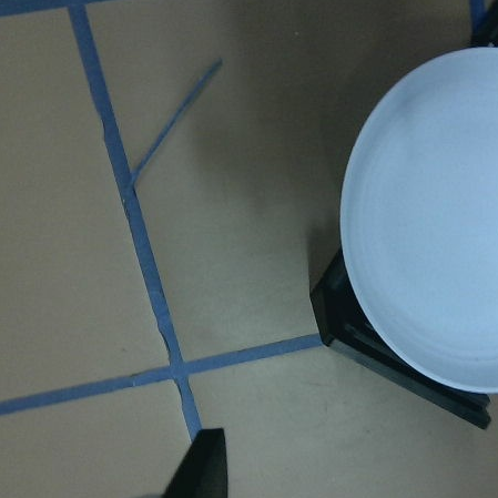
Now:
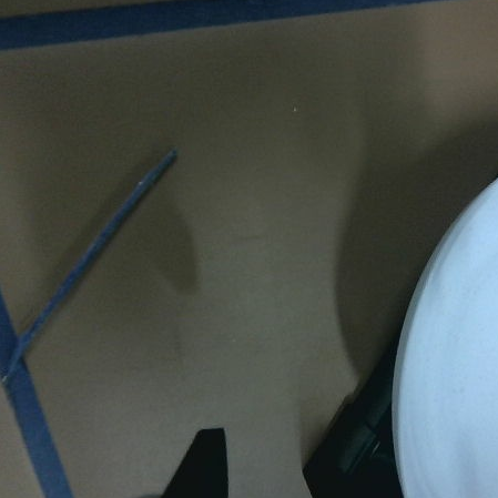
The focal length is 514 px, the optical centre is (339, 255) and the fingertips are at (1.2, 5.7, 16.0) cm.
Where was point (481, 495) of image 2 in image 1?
[423, 302]
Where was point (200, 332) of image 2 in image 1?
[238, 184]
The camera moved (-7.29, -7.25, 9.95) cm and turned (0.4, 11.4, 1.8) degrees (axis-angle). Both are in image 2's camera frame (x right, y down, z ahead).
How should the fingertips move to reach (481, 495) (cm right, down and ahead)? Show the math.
Match in image 1: (423, 302)
Lens distortion: small
Corrected for the turn = (423, 302) rotated by (-0.4, -11.4, -1.8) degrees = (321, 304)
Shift in y = 304 - 495 = -191 px
Pixels from centre = 304 - 255 = 49 px
Depth = (focal length * move down - pixels from centre * move ahead) / shift = (514 * (-7.25) - 49 * 9.95) / (-191) = (-3726.5 - 487.55) / (-191) = -4214.05 / (-191) = 22.1 cm
Right of the camera = (x - centre x) * depth / focal length = (481 - 339) * 22.1 / 514 = 6.1 cm
Down from the camera = (y - centre y) * depth / focal length = (495 - 255) * 22.1 / 514 = 10.3 cm
From the fingertips = (right, down, depth) - fingertips = (6.1, 10.3, 22.1) - (1.2, 5.7, 16.0) = (4.9, 4.6, 6.1) cm
If I closed now, would that point be between the fingertips? no
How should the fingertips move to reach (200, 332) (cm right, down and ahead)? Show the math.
Match in image 1: (238, 184)
Lens distortion: small
Corrected for the turn = (238, 184) rotated by (-0.4, -11.4, -1.8) degrees = (124, 188)
Shift in y = 188 - 332 = -144 px
Pixels from centre = 188 - 255 = -67 px
Depth = (focal length * move down - pixels from centre * move ahead) / shift = (514 * (-7.25) - (-67) * 9.95) / (-144) = (-3726.5 - (-666.65)) / (-144) = -3059.85 / (-144) = 21.2 cm
Right of the camera = (x - centre x) * depth / focal length = (200 - 339) * 21.2 / 514 = -5.7 cm
Down from the camera = (y - centre y) * depth / focal length = (332 - 255) * 21.2 / 514 = 3.2 cm
From the fingertips = (right, down, depth) - fingertips = (-5.7, 3.2, 21.2) - (1.2, 5.7, 16.0) = (-6.9, -2.5, 5.2) cm
If I closed now, would that point be between the fingertips? no
